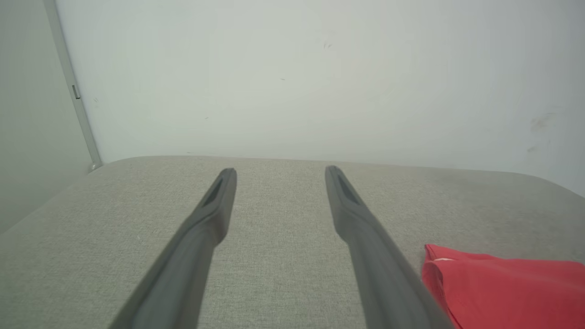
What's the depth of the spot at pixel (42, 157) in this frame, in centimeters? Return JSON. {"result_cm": 50.4}
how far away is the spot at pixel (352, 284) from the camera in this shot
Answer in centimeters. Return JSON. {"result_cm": 23.3}
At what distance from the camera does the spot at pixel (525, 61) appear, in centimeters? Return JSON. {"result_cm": 61.4}
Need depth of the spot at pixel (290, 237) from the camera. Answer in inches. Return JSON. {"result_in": 11.2}
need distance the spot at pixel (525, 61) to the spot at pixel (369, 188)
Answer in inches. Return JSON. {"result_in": 26.2}
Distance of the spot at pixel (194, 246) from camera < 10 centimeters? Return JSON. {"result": true}
